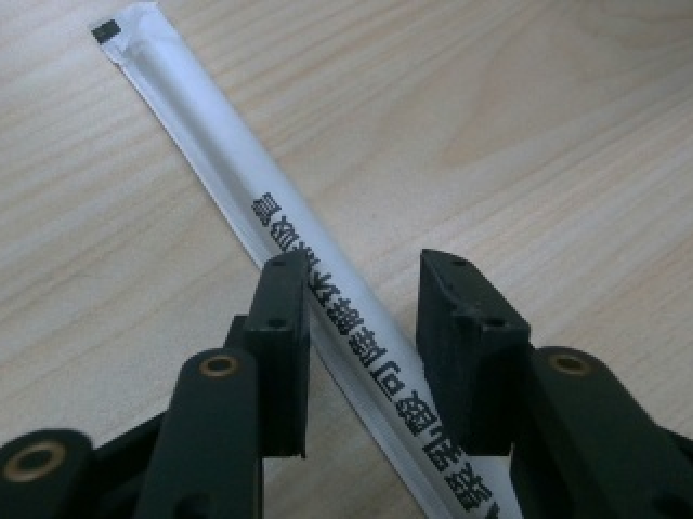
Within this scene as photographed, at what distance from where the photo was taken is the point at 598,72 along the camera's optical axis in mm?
151

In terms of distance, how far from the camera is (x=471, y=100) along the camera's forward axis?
0.145m

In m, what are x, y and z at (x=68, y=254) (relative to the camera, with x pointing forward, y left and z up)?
(0.118, 0.072, 0.001)

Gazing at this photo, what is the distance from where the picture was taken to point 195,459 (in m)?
0.052

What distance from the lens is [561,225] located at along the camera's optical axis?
0.128 m

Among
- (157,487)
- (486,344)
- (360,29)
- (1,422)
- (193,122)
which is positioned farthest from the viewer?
(360,29)

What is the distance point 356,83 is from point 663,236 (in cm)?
9.7

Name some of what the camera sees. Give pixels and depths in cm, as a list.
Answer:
- wrapped straw [234,148]: 13.0 cm

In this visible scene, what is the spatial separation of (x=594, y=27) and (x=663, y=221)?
74 millimetres

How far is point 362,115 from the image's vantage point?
0.460 feet

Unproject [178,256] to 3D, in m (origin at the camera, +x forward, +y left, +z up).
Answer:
(0.119, 0.043, 0.001)

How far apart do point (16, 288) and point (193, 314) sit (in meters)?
0.046

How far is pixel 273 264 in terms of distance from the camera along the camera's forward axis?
91mm

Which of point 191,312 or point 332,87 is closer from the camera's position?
point 191,312

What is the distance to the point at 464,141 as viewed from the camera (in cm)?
13.8

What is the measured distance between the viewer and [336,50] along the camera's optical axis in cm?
15.1

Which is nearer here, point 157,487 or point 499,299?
point 157,487

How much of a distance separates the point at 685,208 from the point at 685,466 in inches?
4.12
